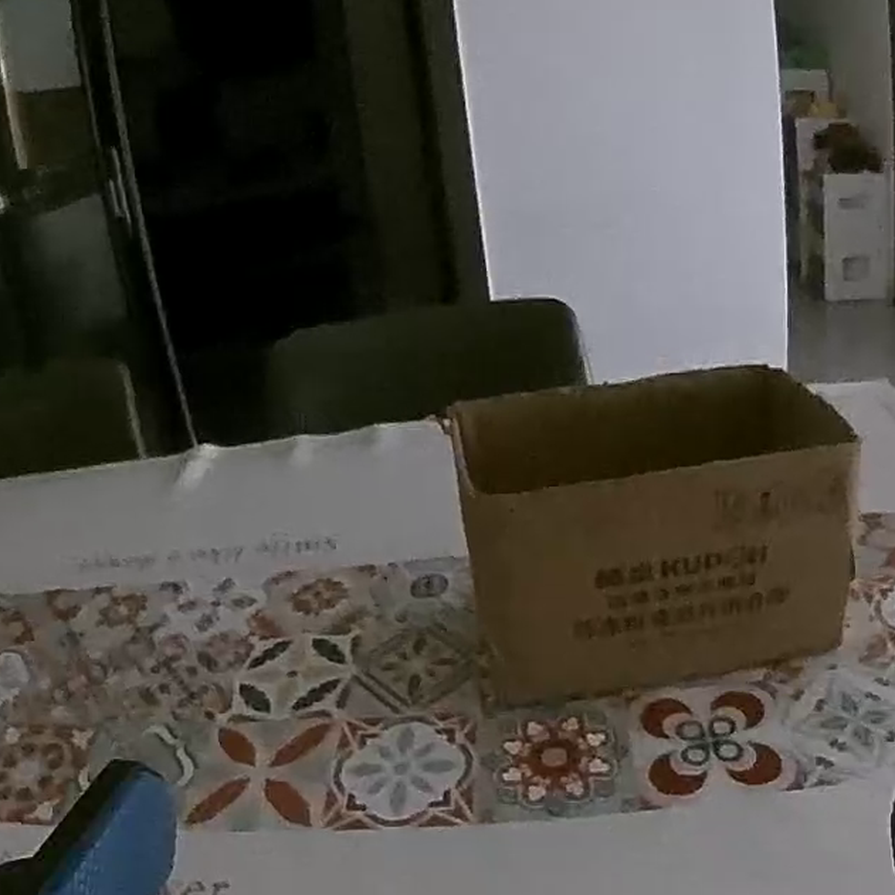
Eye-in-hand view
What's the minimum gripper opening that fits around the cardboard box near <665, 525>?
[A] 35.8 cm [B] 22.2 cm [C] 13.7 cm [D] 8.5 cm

B

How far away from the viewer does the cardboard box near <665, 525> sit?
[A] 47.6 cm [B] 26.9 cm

A

